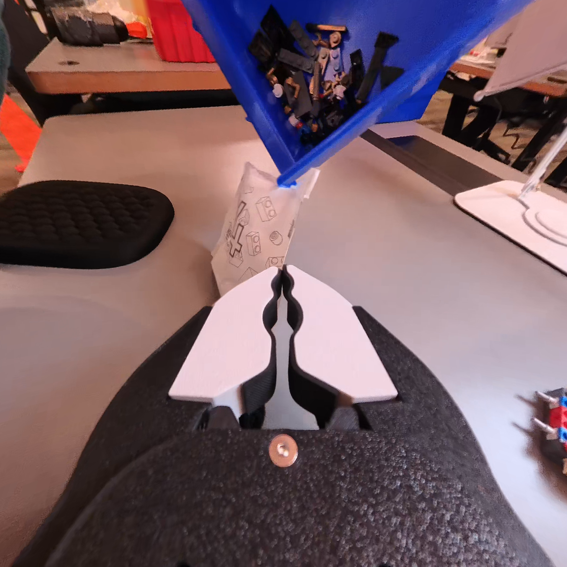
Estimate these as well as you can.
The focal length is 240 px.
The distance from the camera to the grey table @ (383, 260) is 0.26 m.
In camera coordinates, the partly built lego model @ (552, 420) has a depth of 0.16 m.
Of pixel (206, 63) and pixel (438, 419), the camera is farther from pixel (206, 63).
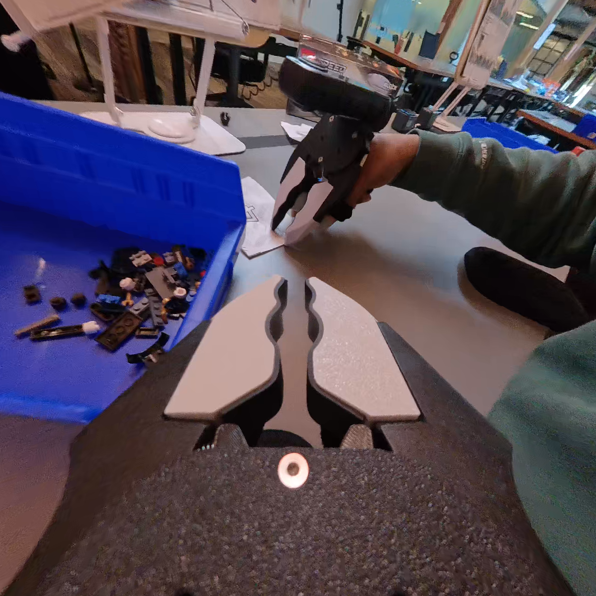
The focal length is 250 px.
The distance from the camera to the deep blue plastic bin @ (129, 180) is 0.23 m.
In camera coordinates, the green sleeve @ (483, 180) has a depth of 0.29 m.
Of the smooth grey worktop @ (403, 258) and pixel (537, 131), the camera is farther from pixel (537, 131).
